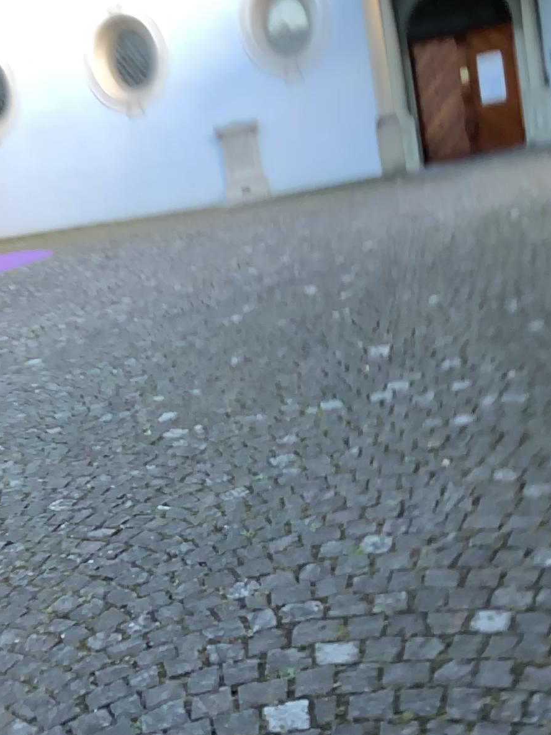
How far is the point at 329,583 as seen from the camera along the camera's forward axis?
2.63 metres

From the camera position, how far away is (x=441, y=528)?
2.78 meters

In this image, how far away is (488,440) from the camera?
335 centimetres

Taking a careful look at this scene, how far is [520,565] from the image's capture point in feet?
8.11

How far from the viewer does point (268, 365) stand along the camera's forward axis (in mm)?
4972

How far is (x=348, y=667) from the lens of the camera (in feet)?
7.24

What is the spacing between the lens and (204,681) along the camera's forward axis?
2.31 meters

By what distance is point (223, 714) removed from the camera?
215 cm

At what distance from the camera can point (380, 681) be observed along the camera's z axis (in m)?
2.12
